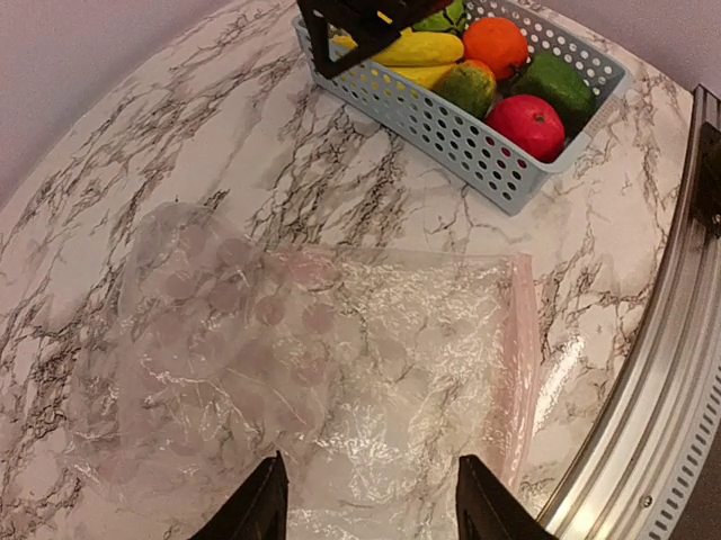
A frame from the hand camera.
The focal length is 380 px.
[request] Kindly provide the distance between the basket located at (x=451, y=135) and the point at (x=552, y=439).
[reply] 25 centimetres.
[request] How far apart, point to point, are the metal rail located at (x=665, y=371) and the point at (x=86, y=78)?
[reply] 78 centimetres.
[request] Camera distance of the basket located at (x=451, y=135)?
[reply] 29 centimetres.
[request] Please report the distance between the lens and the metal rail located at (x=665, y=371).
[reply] 26 centimetres.
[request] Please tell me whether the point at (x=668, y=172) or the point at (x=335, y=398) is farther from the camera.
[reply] The point at (x=668, y=172).
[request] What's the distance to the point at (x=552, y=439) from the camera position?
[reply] 25 centimetres.
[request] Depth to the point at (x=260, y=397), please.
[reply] 27 centimetres.
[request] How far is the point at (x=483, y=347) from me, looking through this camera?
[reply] 28 centimetres.
